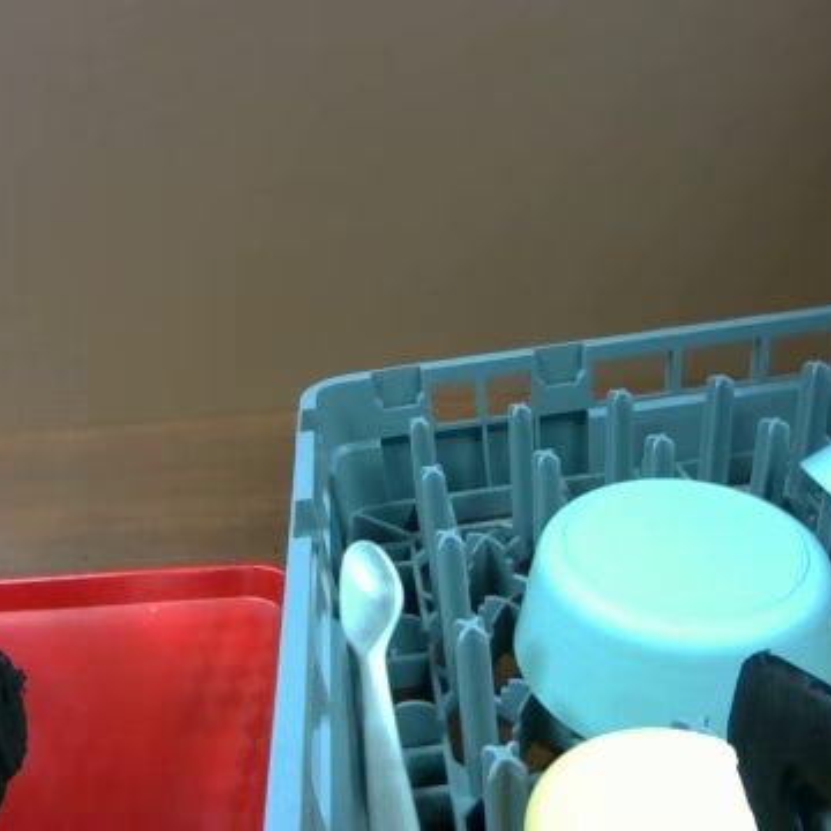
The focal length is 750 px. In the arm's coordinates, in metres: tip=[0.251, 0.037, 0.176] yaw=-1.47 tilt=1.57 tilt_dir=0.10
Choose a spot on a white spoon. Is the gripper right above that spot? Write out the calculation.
White spoon: pixel (370, 589)
Spot straight below the gripper: below the image
Offset right in the image ≈ -0.021 m
Offset up in the image ≈ 0.192 m
Image right, in the arm's axes = (cos(yaw), sin(yaw)) = (cos(-1.47), sin(-1.47)) = (0.101, -0.995)
Image up, in the arm's axes = (-sin(yaw), cos(yaw)) = (0.995, 0.101)
Move = offset right · image right + offset up · image up = -0.021 · (0.101, -0.995) + 0.192 · (0.995, 0.101) = (0.189, 0.040) m
Target = tip + move = (0.251, 0.037) + (0.189, 0.040) = (0.440, 0.077) m
Distance to move = √(0.189² + 0.040²) = 0.193 m
Lined up (within 0.02 m)? 0.193 ≥ 0.02, so no
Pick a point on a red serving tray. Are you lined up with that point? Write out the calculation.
Red serving tray: pixel (144, 647)
Spot straight below the gripper: below the image
Offset right in the image ≈ -0.148 m
Offset up in the image ≈ 0.234 m
Image right, in the arm's axes = (cos(yaw), sin(yaw)) = (cos(-1.47), sin(-1.47)) = (0.101, -0.995)
Image up, in the arm's axes = (-sin(yaw), cos(yaw)) = (0.995, 0.101)
Move = offset right · image right + offset up · image up = -0.148 · (0.101, -0.995) + 0.234 · (0.995, 0.101) = (0.218, 0.171) m
Target = tip + move = (0.251, 0.037) + (0.218, 0.171) = (0.469, 0.208) m
Distance to move = √(0.218² + 0.171²) = 0.277 m
Lined up (within 0.02 m)? 0.277 ≥ 0.02, so no
